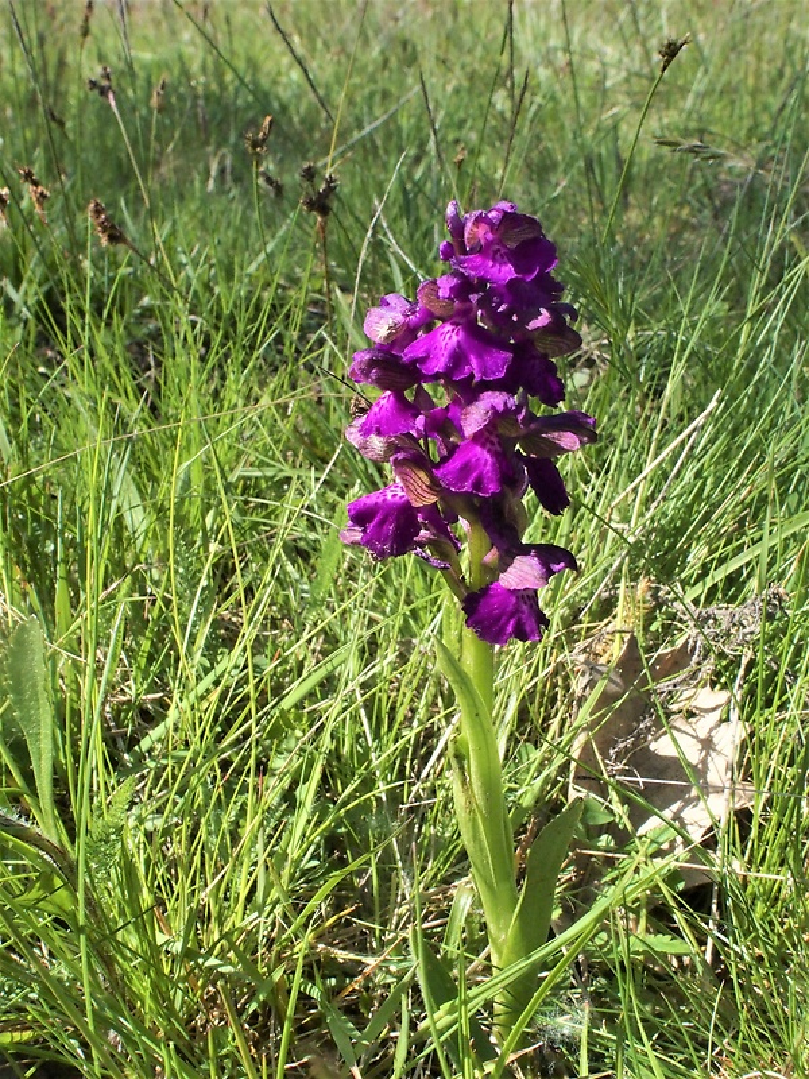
(1) Give me the width of the orchid plant, please. (Unit: inches)
Solution: 1.7 inches
(2) Determine whether the white dry leaf fragment or the orchid plant is closer to the camera.
Solution: the orchid plant
(3) Quick check: width of the white dry leaf fragment? (Unit: inches)
Solution: 1.7 inches
(4) Estimate the actual length of the orchid plant. (Unit: inches)
Solution: 6.7 inches
